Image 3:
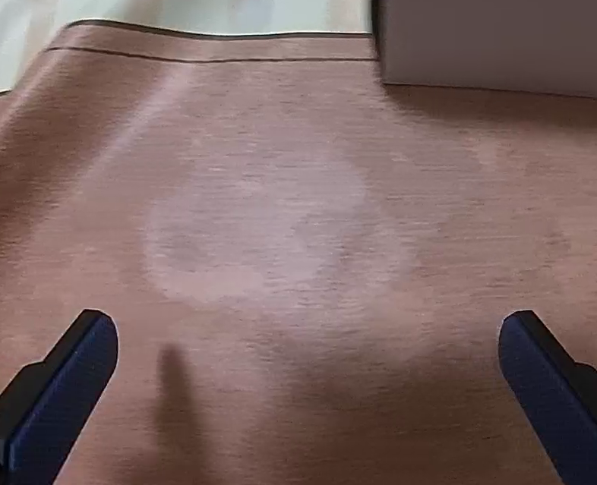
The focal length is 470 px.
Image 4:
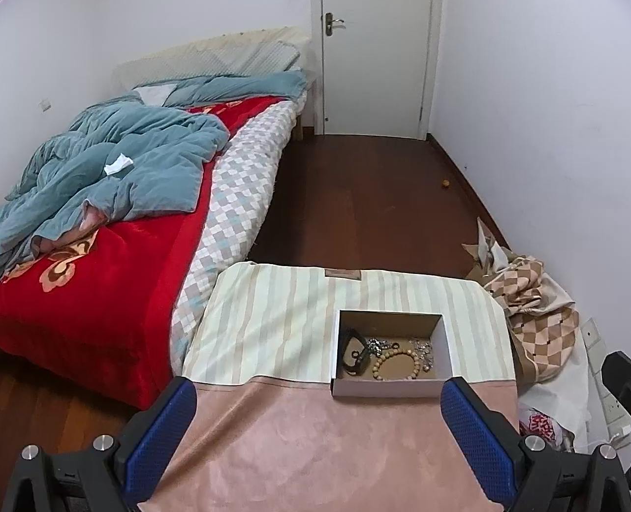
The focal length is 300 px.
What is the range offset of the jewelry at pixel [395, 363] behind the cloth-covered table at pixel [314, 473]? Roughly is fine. 0.13 metres
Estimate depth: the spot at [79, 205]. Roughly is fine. 0.69 metres
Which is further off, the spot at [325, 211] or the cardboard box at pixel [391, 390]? The spot at [325, 211]
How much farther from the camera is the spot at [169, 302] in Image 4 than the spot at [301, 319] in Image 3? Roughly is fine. 0.37 metres
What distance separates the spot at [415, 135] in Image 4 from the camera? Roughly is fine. 2.33 metres
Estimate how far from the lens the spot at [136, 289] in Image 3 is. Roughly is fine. 0.15 metres
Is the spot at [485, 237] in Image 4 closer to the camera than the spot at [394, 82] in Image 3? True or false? False
